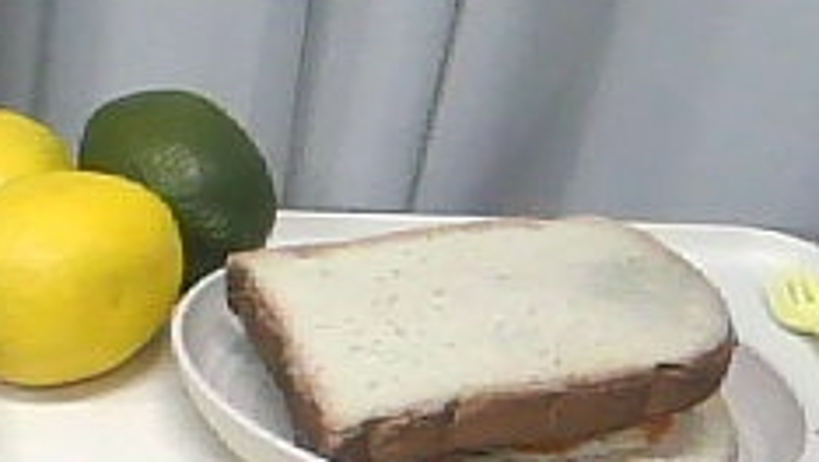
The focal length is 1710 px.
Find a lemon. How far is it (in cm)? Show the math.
Location: (64, 264)
Edges: (57, 173), (57, 383)
Size in the image = 383 - 173 = 210 px
Real size: about 6.4 cm
Depth = focal length * real size / size in the image = 1710 * 6.4 / 210 = 52.1 cm
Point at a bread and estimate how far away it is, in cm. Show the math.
Location: (414, 348)
Edges: (269, 367), (727, 306)
Size in the image = sqrt((727 - 269)^2 + (367 - 306)^2) = 462 px
Real size: about 14.0 cm
Depth = focal length * real size / size in the image = 1710 * 14.0 / 462 = 51.8 cm
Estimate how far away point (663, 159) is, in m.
0.809
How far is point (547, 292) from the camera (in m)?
0.517
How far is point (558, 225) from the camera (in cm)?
55.6
